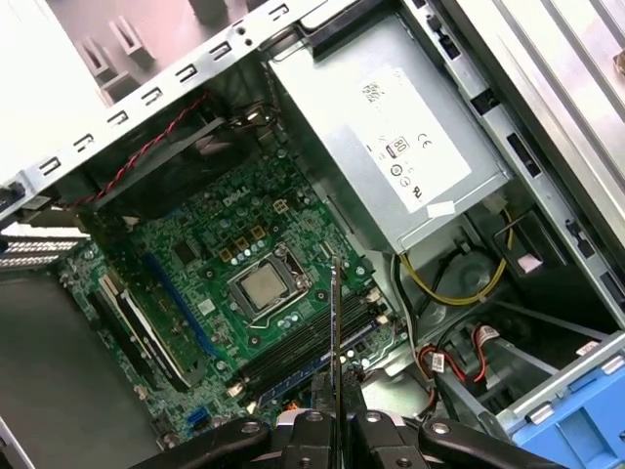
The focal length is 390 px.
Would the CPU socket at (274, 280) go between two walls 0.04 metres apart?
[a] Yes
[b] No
b
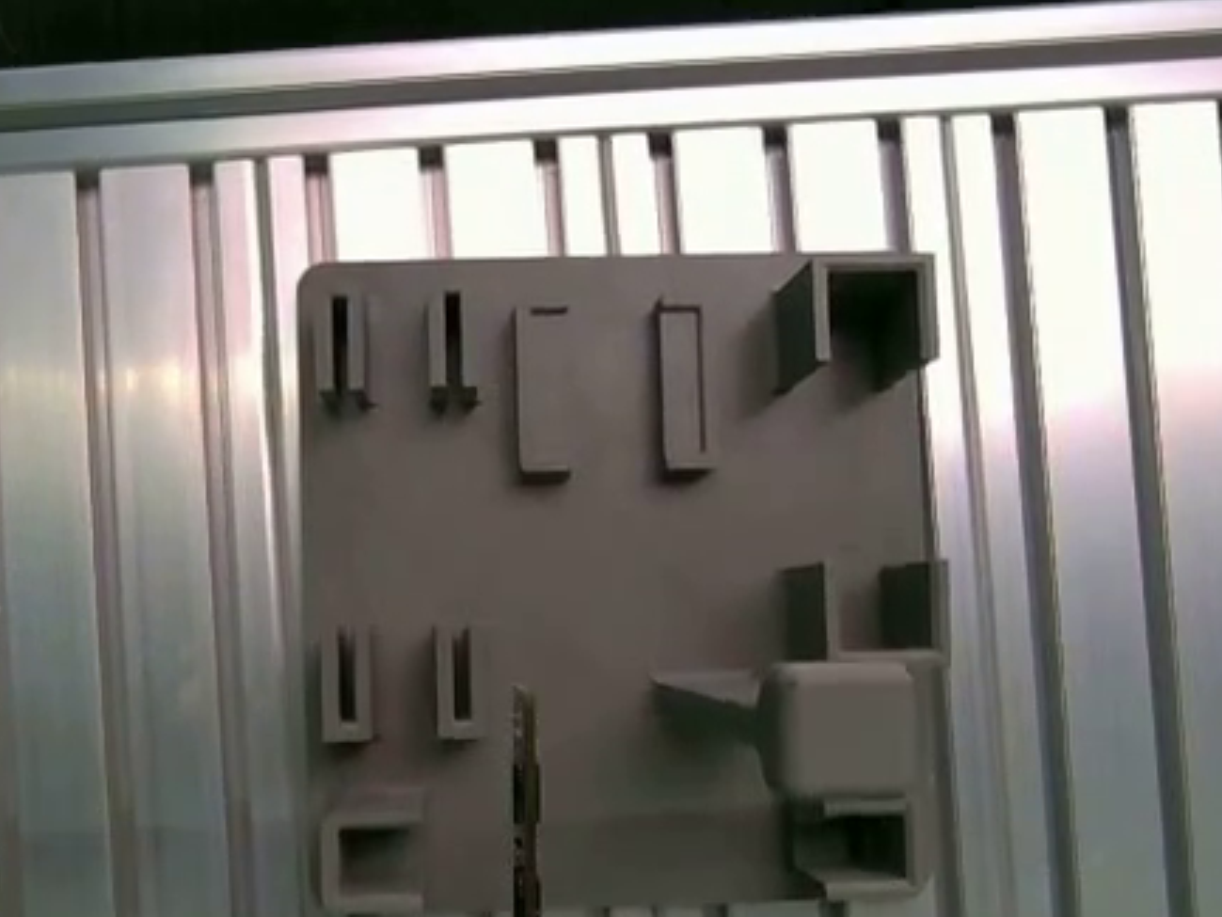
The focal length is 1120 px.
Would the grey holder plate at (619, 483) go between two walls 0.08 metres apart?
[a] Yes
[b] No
b
